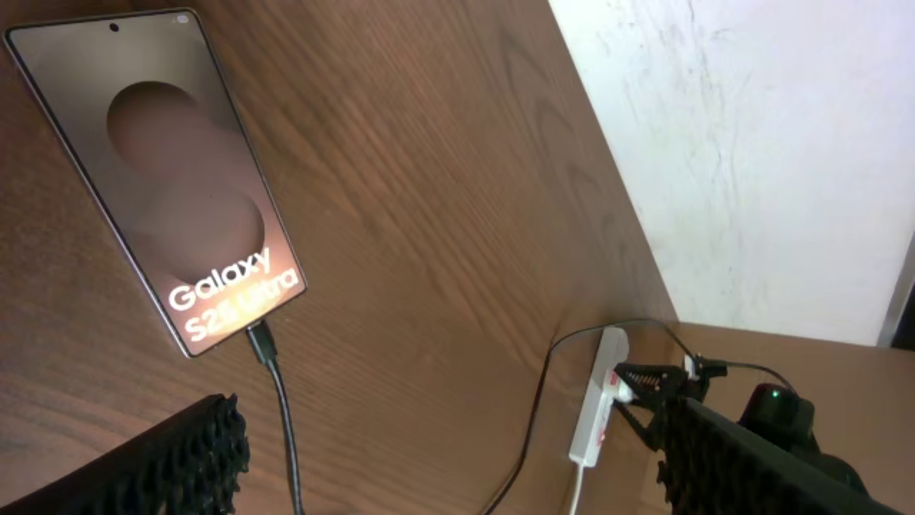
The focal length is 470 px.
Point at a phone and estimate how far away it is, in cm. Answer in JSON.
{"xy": [122, 72], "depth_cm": 20.7}
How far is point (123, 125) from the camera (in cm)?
20.9
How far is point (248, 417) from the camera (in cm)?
27.8
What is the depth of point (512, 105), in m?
0.472
